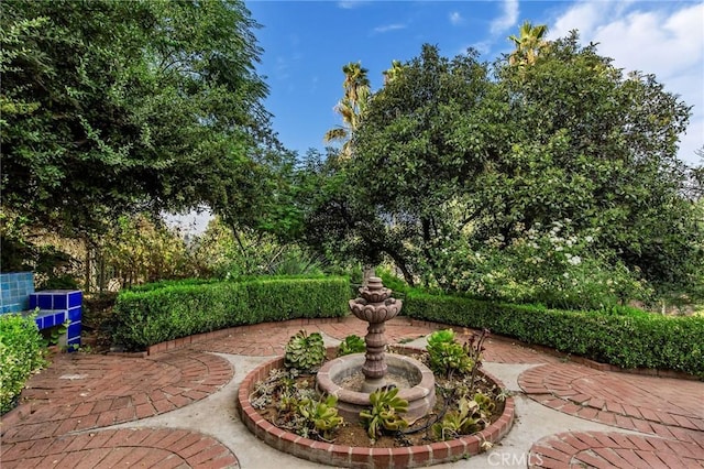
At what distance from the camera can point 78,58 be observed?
4.00 meters

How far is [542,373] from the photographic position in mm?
3846

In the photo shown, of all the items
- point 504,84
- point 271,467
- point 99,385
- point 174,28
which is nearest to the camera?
point 271,467

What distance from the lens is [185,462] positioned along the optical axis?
2219 millimetres

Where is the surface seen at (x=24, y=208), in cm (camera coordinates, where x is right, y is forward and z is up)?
(-434, 484, 34)

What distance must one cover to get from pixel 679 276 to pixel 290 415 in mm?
7068

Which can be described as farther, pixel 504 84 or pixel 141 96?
pixel 504 84

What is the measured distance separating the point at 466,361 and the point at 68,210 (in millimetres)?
5389

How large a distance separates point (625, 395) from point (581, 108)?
184 inches

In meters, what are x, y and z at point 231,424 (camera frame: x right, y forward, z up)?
(-0.89, 2.70, -1.40)

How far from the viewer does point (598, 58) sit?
682 cm

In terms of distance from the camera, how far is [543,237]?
5.16 metres

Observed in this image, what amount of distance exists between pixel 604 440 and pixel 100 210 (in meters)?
6.62

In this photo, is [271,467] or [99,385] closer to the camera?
[271,467]

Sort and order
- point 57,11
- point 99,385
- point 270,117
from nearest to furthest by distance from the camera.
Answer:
point 99,385
point 57,11
point 270,117

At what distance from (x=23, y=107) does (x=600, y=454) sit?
215 inches

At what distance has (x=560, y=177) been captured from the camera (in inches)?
216

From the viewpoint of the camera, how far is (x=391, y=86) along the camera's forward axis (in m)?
7.55

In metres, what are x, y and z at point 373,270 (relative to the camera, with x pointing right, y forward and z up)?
(0.41, 7.02, -0.69)

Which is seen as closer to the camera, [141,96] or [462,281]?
[141,96]

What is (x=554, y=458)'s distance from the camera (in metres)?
2.34

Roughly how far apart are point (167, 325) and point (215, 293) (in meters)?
0.70

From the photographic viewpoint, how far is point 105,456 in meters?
2.26
